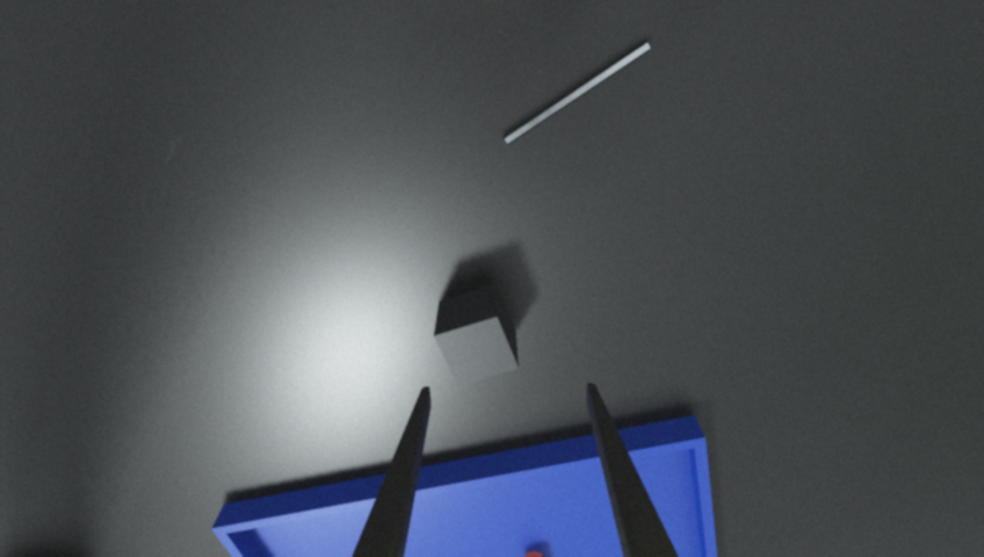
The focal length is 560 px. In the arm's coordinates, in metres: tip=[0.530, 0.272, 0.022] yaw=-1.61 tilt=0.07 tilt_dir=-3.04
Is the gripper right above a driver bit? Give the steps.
Driver bit: at (578, 91)
Spot straight below the gripper: (501, 235)
Error right in the image ≈ 0.033 m
Error up in the image ≈ 0.062 m
Image right, in the arm's axes = (cos(yaw), sin(yaw)) = (cos(-1.61), sin(-1.61)) = (-0.039, -0.999)
Image up, in the arm's axes = (-sin(yaw), cos(yaw)) = (0.999, -0.039)
Move = error right × image right + error up × image up = 0.033 × (-0.039, -0.999) + 0.062 × (0.999, -0.039) = (0.061, -0.035) m
Target = tip + move = (0.530, 0.272) + (0.061, -0.035) = (0.591, 0.237) m
Distance to move = √(0.061² + (-0.035)²) = 0.070 m
Lined up (within 0.02 m)? 0.070 ≥ 0.02, so no
